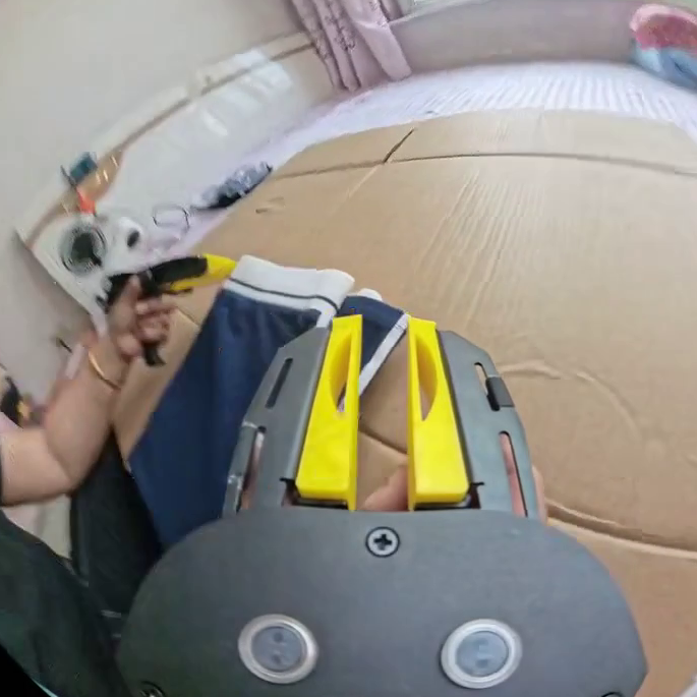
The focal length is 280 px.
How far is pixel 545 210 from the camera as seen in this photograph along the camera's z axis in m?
0.328

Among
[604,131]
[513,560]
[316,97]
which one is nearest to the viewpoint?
[513,560]

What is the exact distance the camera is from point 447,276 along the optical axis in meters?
0.350

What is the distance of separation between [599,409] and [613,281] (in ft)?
0.516

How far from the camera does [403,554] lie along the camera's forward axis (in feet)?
0.148

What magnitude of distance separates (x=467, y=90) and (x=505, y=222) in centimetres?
125.5

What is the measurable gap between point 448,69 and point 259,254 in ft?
7.461

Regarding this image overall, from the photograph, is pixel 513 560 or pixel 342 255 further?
pixel 342 255

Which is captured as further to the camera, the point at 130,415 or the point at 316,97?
the point at 316,97

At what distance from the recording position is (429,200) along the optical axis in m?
0.469

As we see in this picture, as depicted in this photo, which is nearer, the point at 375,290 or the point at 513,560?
the point at 513,560

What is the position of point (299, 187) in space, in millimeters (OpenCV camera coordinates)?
(-168, -513, 830)

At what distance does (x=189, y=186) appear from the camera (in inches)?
65.44

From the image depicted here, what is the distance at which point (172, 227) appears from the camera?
54.26 inches

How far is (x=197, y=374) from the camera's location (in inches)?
16.73

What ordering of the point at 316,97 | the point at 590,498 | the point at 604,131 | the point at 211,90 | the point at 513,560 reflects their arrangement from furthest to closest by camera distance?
the point at 316,97
the point at 211,90
the point at 604,131
the point at 590,498
the point at 513,560

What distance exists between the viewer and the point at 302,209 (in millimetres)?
705

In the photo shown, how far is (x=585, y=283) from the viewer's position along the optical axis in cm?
24.4

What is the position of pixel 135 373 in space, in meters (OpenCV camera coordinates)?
(-0.530, 0.073, 0.608)

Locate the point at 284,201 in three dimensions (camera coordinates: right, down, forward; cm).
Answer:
(-20.9, -45.1, 81.3)

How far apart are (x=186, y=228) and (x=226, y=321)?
1.192m

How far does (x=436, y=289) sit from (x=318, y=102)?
2746 millimetres

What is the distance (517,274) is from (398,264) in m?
0.174
